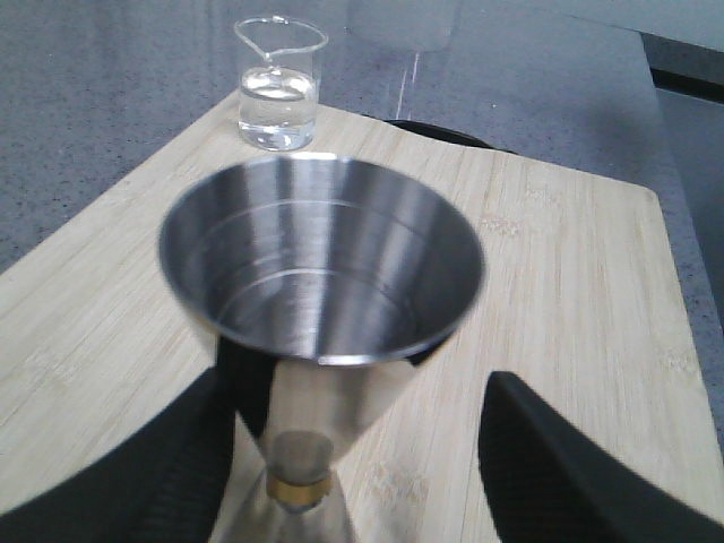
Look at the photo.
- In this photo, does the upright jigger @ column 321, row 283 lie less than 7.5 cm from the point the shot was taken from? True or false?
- False
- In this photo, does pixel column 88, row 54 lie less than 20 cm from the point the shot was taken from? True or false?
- False
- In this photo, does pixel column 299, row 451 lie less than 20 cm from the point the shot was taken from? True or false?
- True
